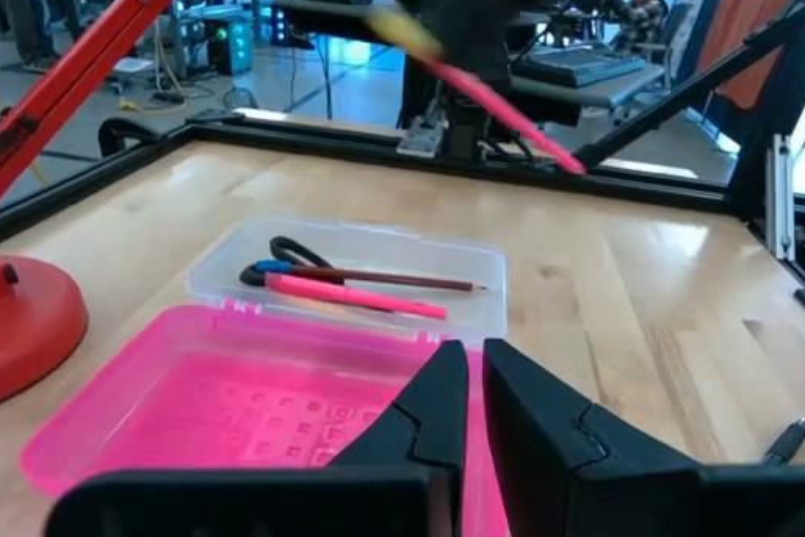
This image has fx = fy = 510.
Would moving the gripper 14 centimeters in its pointing direction leave it still before the pink pencil at (x=365, y=298)? (yes/no)
Answer:
Yes
Check whether the pink pencil at (x=365, y=298) lies right of the TCP. (yes/no)
Answer:
No
